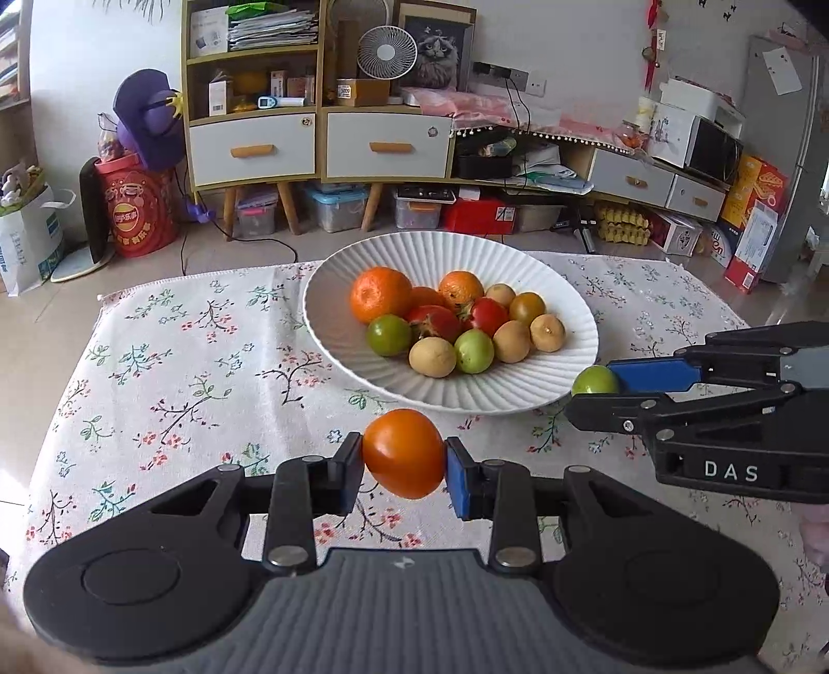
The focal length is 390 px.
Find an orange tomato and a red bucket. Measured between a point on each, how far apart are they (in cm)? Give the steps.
Orange tomato: pixel (403, 451), depth ≈ 13.4 cm
Red bucket: pixel (137, 212), depth ≈ 91.2 cm
Offset across the image ≈ 93.4 cm
Depth offset = 91.2 - 13.4 = 77.8 cm
Total distance = √(offset across the image² + depth offset²) = √(93.4² + 77.8²) = 121.6 cm
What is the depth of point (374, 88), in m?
0.883
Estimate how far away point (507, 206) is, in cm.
116.7
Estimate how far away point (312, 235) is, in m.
1.125
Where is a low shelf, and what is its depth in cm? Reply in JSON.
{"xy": [648, 180], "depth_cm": 116.4}
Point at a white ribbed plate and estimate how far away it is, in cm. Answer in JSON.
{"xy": [519, 259], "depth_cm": 31.7}
